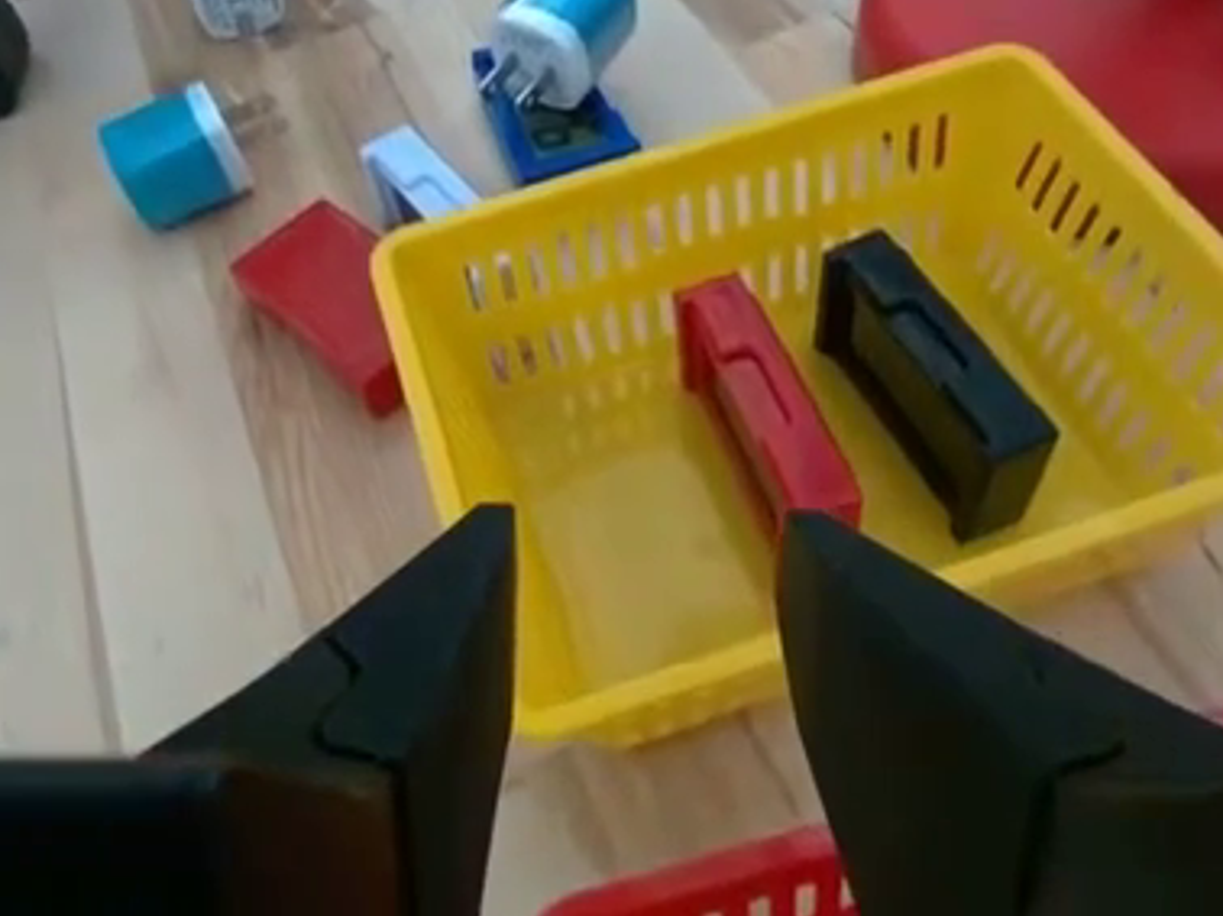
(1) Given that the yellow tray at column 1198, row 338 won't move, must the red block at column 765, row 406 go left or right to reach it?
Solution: right
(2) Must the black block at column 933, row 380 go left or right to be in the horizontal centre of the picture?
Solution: left
